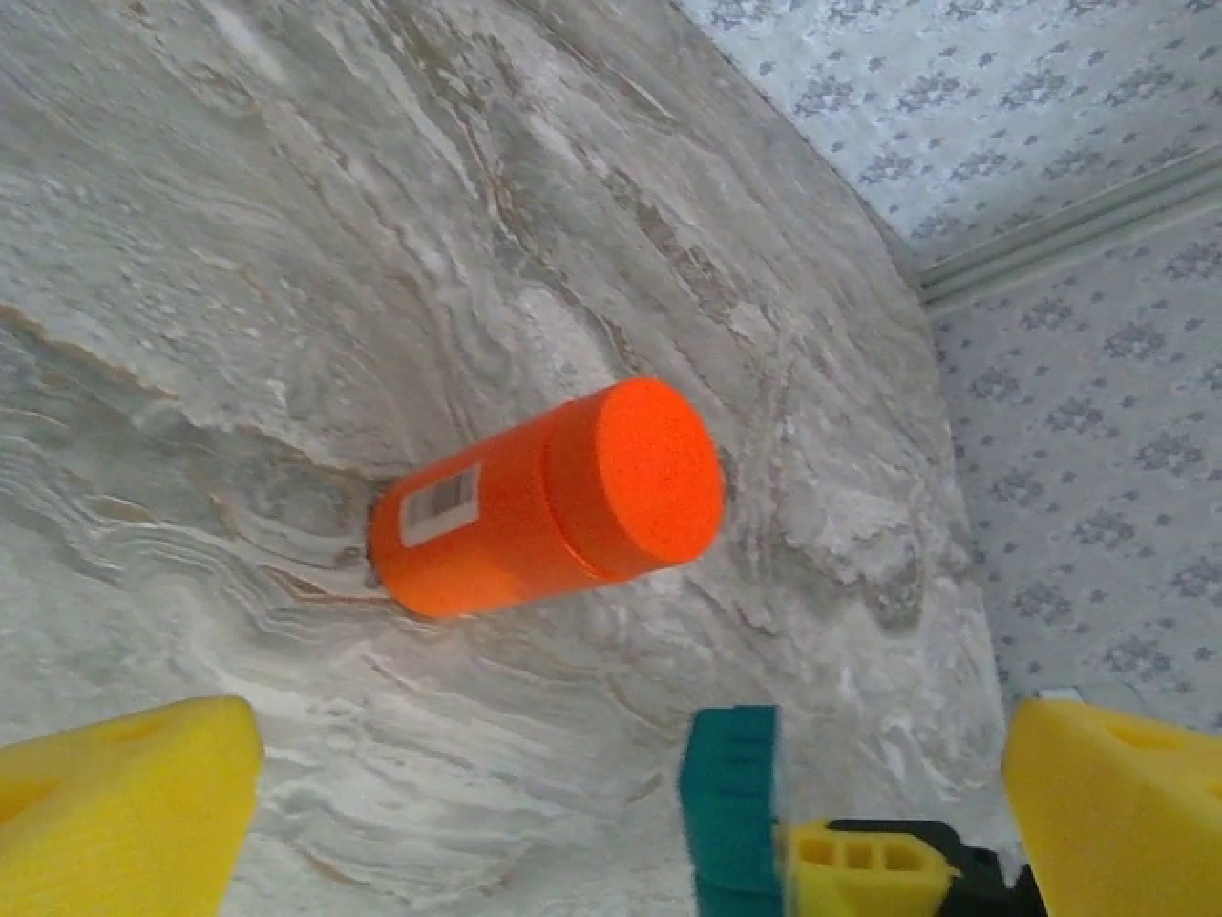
Prompt: Can you estimate how wide the orange bottle @ column 543, row 499 actually is?
(A) 3.2 inches
(B) 1.9 inches
Response: B

Prompt: Find the distance between the orange bottle @ column 543, row 499 and the camera.
(A) 7.5 inches
(B) 2.5 inches
(C) 4.3 inches
(D) 13.1 inches
Response: A

Prompt: Estimate how far the orange bottle @ column 543, row 499 lies from the containers @ column 736, row 812 in the physical scene.
(A) 1.4 inches
(B) 0.9 inches
(C) 3.4 inches
(D) 2.2 inches
Response: C

Prompt: What's the distance from my viewpoint to the containers @ column 736, row 812?
(A) 23.4 inches
(B) 6.6 inches
(C) 12.4 inches
(D) 3.5 inches
Response: B

